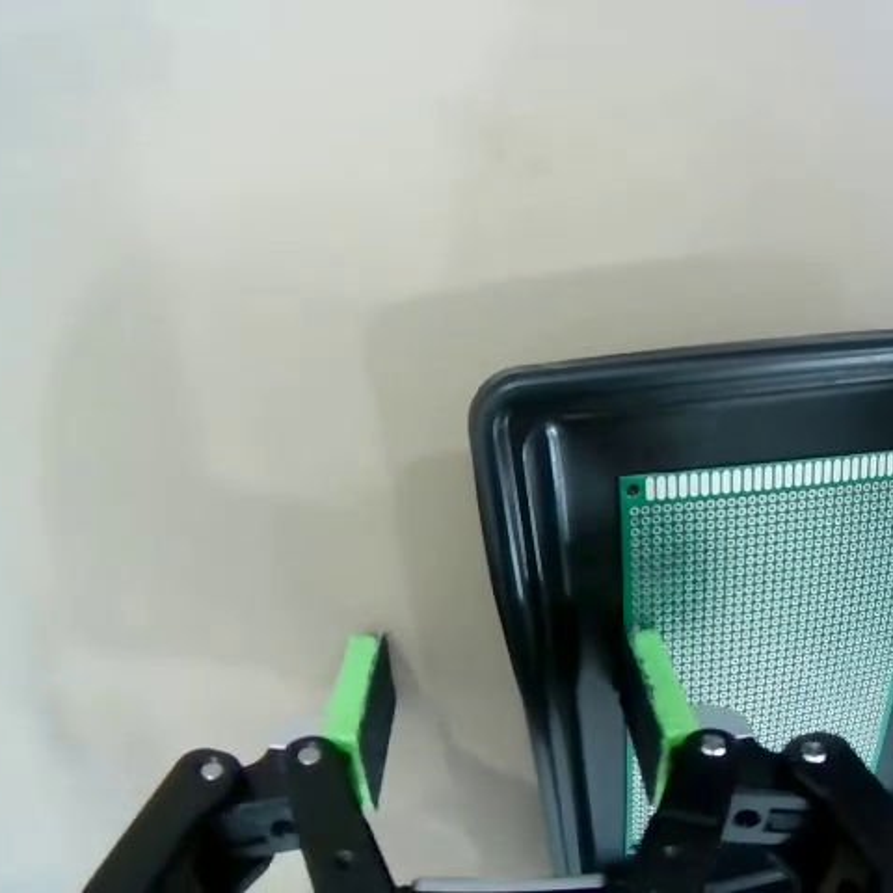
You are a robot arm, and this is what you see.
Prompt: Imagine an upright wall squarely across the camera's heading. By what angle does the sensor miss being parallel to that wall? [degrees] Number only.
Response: 76

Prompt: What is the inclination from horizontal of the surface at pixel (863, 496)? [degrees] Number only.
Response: 1

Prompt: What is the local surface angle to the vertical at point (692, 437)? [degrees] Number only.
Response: 85

